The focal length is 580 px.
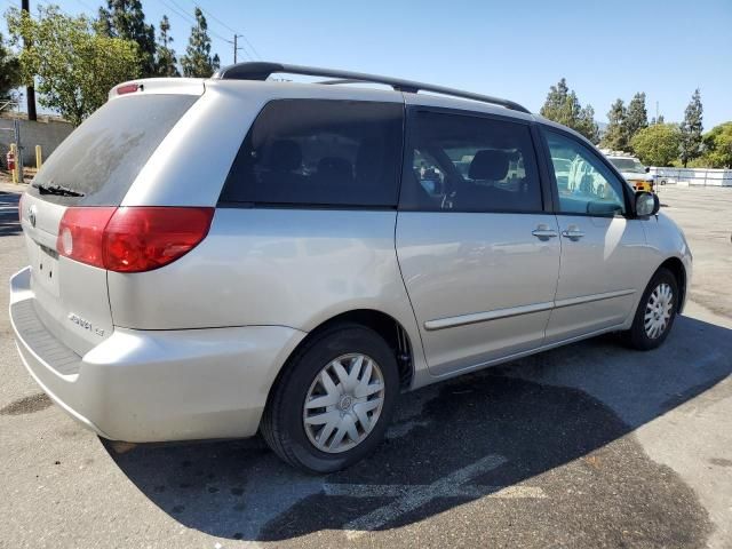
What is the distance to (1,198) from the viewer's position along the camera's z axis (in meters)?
15.1

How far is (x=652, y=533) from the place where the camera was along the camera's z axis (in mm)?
2492

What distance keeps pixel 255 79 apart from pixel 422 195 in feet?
3.23

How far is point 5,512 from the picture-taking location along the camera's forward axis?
2.45 metres

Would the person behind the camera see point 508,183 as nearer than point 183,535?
No

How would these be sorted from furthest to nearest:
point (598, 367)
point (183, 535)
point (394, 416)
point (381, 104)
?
1. point (598, 367)
2. point (394, 416)
3. point (381, 104)
4. point (183, 535)

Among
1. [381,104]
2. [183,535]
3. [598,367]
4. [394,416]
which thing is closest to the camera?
[183,535]

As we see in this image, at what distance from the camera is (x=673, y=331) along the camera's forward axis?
5469 millimetres

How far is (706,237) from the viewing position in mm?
12781

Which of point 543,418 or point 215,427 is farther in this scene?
point 543,418

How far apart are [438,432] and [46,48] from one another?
84.7ft

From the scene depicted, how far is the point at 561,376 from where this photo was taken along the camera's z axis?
4207 mm

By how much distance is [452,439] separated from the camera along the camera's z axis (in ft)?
10.6

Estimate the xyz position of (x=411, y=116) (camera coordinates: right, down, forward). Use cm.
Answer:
(24, -82, 304)

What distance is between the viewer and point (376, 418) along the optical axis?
9.62 ft

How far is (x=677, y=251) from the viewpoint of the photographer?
15.6 ft

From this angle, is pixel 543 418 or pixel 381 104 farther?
pixel 543 418

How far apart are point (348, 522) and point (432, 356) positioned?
0.99 meters

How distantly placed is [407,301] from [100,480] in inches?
65.7

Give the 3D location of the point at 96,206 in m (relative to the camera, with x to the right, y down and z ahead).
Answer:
(-1.06, -0.27, 2.31)

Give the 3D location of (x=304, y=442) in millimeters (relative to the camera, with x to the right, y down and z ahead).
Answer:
(-282, 773, 2697)

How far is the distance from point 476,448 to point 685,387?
76.5 inches

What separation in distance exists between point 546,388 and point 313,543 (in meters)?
2.21
